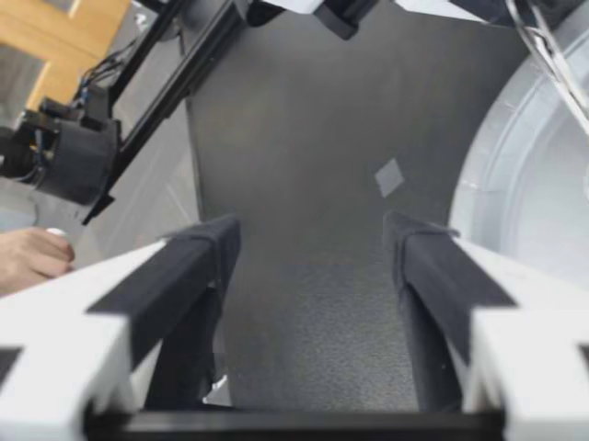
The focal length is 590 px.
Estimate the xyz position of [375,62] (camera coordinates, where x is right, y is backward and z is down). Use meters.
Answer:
(0.062, -0.430, -0.123)

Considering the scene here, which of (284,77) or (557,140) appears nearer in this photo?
(557,140)

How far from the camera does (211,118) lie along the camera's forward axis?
0.625 meters

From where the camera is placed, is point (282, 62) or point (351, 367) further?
point (282, 62)

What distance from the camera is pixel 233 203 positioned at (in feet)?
1.742

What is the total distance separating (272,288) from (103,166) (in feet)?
1.371

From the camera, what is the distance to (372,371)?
33.9cm

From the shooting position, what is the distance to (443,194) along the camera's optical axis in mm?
340

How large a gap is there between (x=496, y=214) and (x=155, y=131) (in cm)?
54.1

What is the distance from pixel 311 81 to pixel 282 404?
26.3 cm

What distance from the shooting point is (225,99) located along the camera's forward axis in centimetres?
61.3

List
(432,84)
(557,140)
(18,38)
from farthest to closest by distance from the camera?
(18,38) → (432,84) → (557,140)

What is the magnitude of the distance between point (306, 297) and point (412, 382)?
11.4 cm

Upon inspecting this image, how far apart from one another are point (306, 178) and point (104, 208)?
1.384 feet

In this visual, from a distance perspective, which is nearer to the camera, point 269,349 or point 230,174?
point 269,349

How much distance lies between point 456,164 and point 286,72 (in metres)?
0.238

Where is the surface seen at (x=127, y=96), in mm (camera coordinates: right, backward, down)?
(-247, -882, -199)

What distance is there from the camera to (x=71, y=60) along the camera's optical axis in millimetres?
3611

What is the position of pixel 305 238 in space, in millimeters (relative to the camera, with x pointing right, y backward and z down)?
(10, -430, 7)

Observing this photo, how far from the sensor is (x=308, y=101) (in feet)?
1.595

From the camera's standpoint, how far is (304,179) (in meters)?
0.455

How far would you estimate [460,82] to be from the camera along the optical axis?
0.358 m

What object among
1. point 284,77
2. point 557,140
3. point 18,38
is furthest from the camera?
point 18,38
